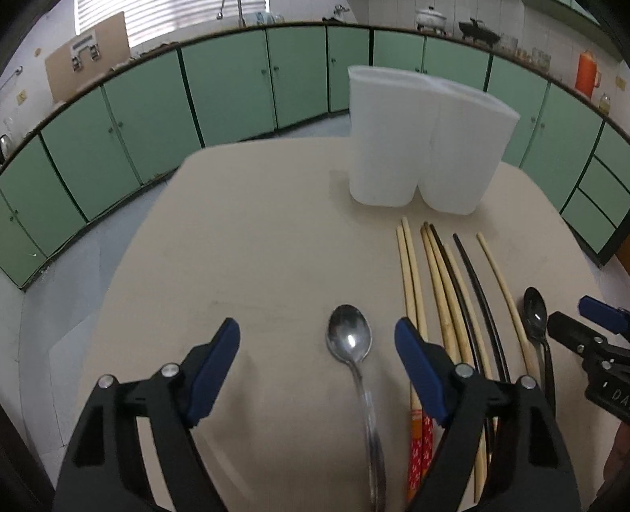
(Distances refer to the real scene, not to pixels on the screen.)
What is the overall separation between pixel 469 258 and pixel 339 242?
120mm

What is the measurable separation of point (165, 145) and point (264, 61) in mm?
738

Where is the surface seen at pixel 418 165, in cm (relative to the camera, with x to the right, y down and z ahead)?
(8.9, -7.8, 18.9)

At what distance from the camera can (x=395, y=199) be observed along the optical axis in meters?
0.221

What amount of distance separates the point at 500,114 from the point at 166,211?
34.6cm

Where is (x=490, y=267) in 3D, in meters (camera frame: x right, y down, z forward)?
(0.160, 0.010, 0.183)

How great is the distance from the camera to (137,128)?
3.008 ft

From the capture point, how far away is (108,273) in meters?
0.820

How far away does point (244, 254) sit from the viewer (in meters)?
0.202

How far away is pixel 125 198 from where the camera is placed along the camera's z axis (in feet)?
3.645

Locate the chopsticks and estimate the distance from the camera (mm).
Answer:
(444, 301), 165 mm

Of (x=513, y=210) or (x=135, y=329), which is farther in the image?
(x=513, y=210)

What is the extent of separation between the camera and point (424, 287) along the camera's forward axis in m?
0.175

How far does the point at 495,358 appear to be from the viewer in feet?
0.433

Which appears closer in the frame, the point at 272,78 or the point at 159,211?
the point at 159,211

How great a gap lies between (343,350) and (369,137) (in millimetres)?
161

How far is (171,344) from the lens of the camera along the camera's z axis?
0.152 meters

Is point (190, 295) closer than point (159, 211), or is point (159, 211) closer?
point (190, 295)
